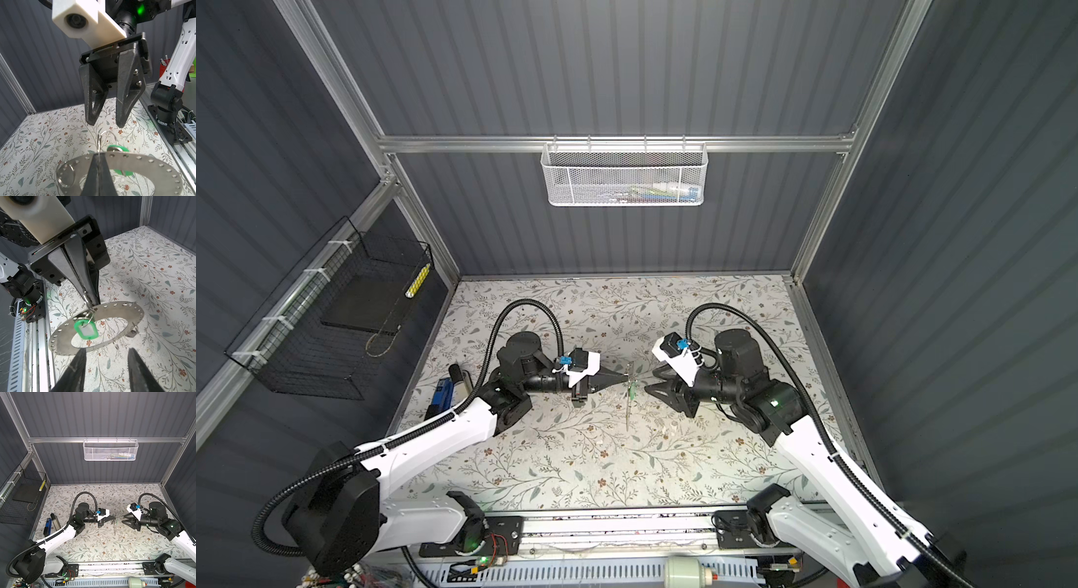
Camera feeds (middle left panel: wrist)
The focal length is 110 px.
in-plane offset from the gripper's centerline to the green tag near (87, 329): left by 0.8in; up by 0.0in
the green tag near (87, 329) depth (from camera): 4.6in
